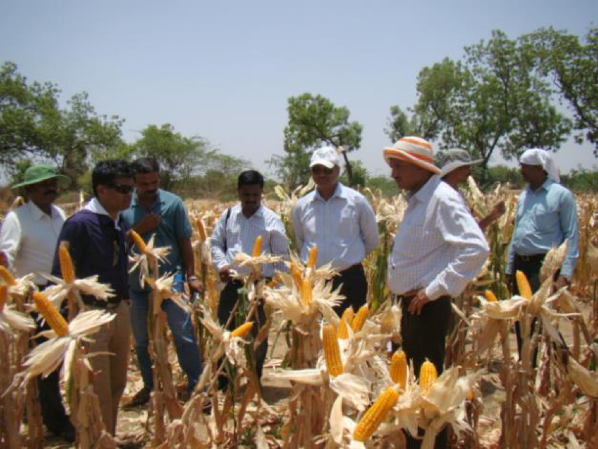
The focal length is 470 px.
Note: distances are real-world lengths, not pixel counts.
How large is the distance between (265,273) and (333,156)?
3.43 ft

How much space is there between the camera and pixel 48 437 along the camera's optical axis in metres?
3.15

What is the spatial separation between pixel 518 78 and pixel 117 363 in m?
37.7

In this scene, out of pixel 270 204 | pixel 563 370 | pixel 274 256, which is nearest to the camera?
pixel 563 370

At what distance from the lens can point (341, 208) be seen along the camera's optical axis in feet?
11.8

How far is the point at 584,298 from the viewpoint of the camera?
22.7ft

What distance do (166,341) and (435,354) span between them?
1465mm

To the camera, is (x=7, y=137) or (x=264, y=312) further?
(x=7, y=137)

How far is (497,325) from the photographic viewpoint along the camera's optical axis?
227 cm

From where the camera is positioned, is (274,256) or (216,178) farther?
(216,178)

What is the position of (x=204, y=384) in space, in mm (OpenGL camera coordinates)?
(-442, -747, -2184)

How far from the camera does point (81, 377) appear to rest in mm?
1814

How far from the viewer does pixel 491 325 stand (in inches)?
89.4

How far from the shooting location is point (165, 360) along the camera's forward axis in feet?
8.02

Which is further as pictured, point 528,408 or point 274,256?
point 274,256

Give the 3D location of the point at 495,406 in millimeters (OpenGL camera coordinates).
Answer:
(1499, -1387, -3549)

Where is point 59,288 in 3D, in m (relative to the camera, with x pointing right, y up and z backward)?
(-1.11, -0.29, -2.15)

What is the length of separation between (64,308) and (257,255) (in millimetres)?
1129

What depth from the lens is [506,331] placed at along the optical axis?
2.25 m

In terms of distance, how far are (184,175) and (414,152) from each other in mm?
27935

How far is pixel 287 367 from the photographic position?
3.99 meters

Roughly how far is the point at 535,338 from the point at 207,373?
1.56 meters

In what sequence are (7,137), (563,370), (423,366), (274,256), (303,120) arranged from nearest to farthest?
(423,366) → (563,370) → (274,256) → (7,137) → (303,120)
